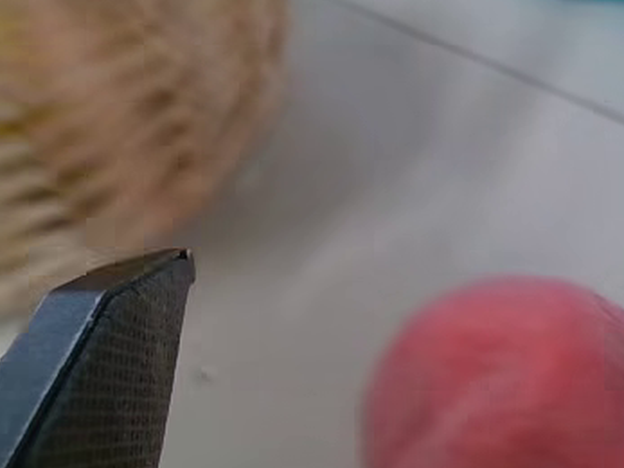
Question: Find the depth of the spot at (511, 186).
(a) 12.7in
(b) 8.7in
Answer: b

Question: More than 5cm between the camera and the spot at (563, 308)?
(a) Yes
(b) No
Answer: a

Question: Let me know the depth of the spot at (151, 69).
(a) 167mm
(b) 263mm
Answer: a

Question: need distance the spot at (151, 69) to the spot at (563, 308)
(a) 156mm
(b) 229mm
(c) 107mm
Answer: c

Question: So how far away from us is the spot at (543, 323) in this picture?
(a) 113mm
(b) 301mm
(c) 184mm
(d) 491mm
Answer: a

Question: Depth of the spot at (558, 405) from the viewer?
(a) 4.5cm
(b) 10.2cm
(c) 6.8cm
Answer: b

